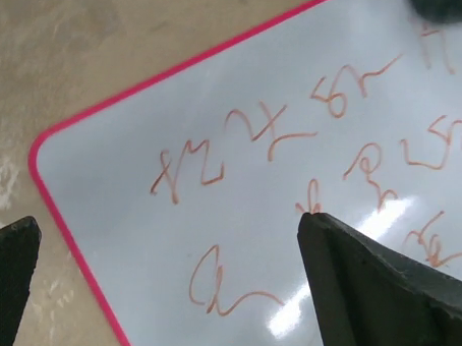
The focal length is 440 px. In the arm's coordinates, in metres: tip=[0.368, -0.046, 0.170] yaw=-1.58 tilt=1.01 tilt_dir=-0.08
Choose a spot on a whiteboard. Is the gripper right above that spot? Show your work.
Whiteboard: at (378, 119)
Going straight down, the gripper lands at: (158, 222)
Error right in the image ≈ 0.171 m
Error up in the image ≈ 0.081 m
Image right, in the arm's axes = (cos(yaw), sin(yaw)) = (cos(-1.58), sin(-1.58)) = (-0.009, -1.000)
Image up, in the arm's axes = (-sin(yaw), cos(yaw)) = (1.000, -0.009)
Move = error right * image right + error up * image up = 0.171 * (-0.009, -1.000) + 0.081 * (1.000, -0.009) = (0.079, -0.172) m
Target = tip + move = (0.368, -0.046) + (0.079, -0.172) = (0.447, -0.218) m
Distance to move = sqrt(0.079^2 + (-0.172)^2) = 0.189 m
Lined up (within 0.02 m)? 0.189 >= 0.02, so no
